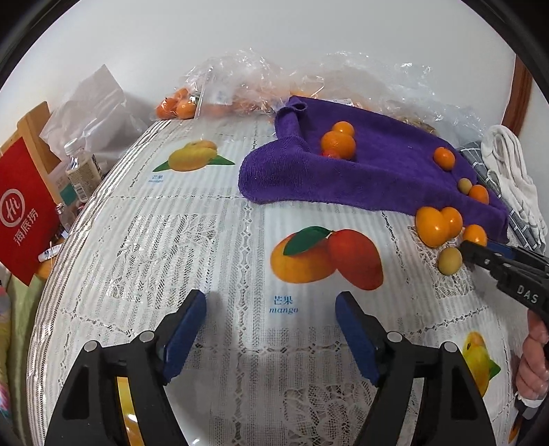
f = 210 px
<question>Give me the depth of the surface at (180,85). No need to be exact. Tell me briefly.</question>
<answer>From where the picture was taken, the surface at (180,85) is about 29 cm away.</answer>
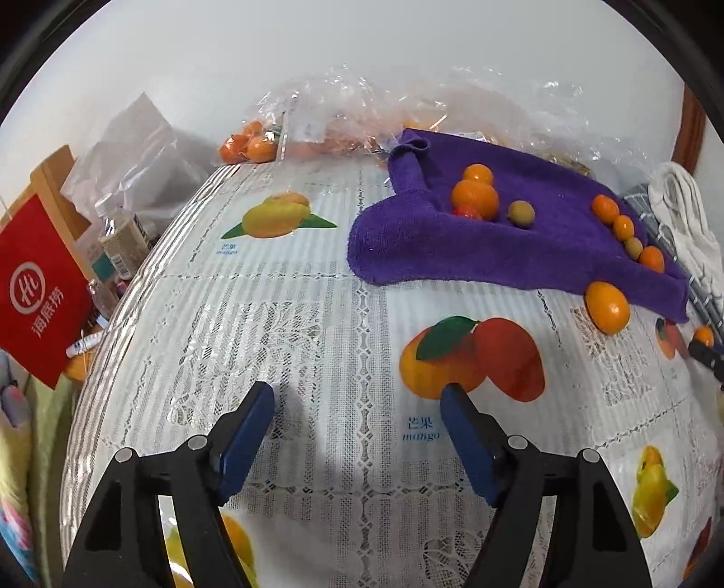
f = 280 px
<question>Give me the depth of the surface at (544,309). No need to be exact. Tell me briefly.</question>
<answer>From where the picture was taken, the surface at (544,309) is about 15 cm away.</answer>
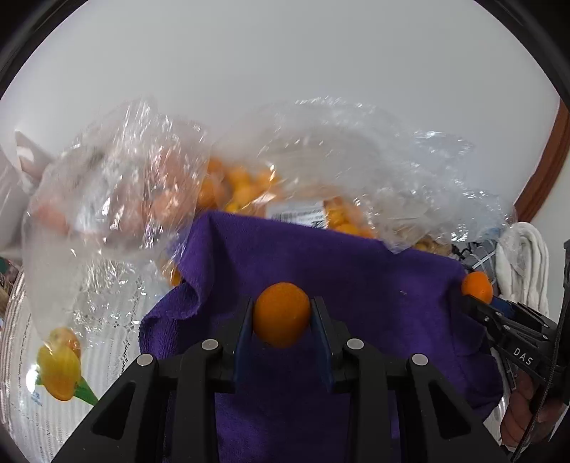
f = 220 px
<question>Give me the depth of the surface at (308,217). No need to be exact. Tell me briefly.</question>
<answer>From where the picture was taken, the surface at (308,217) is about 20 cm away.</answer>
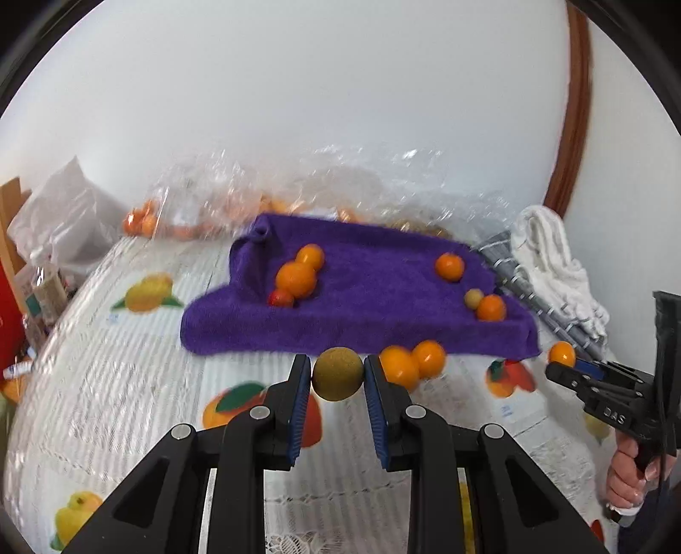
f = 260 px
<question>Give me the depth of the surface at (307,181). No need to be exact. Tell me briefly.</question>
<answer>From where the picture was taken, the surface at (307,181) is about 36 cm away.</answer>
